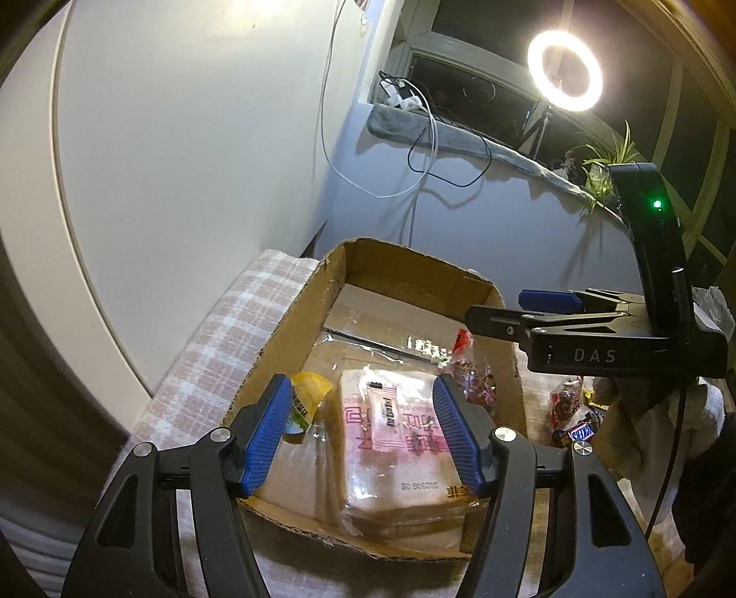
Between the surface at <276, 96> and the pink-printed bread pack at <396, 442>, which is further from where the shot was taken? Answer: surface at <276, 96>
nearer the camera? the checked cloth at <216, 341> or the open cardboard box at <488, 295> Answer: checked cloth
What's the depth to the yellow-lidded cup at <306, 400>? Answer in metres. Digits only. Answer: 0.172
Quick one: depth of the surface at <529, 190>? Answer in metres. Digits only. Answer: 0.567
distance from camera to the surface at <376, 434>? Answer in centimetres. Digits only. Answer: 14.4
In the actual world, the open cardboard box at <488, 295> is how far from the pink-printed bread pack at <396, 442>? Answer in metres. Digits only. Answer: 0.197
